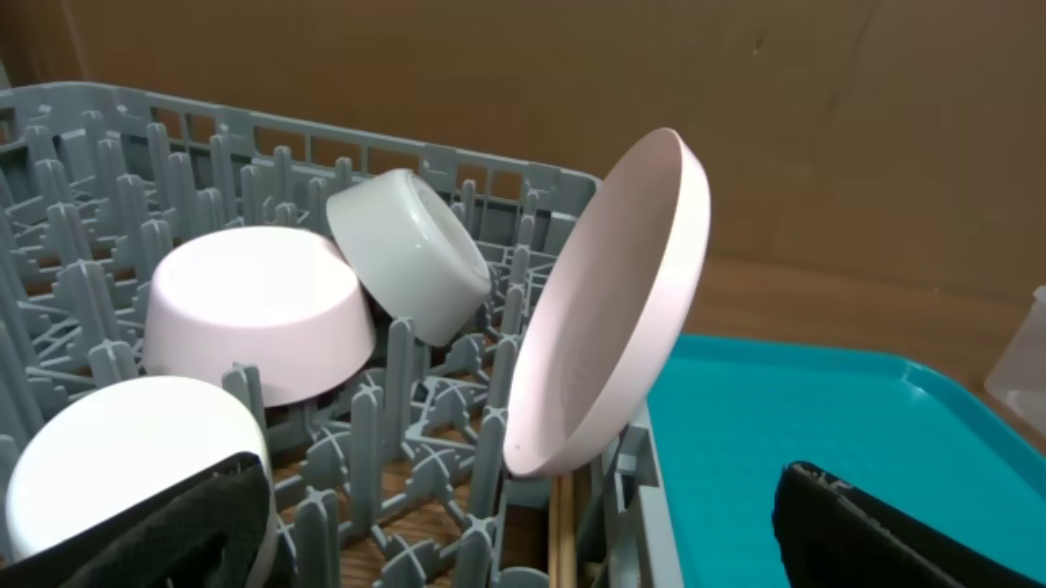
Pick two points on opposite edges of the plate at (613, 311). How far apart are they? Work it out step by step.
Physical span ≈ 14.8 cm
Edges: (535, 476), (686, 148)
Apparent span = sqrt((686 - 535)^2 + (476 - 148)^2) = 361 px
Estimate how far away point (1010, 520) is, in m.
0.337
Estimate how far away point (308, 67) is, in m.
0.533
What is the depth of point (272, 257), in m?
0.282
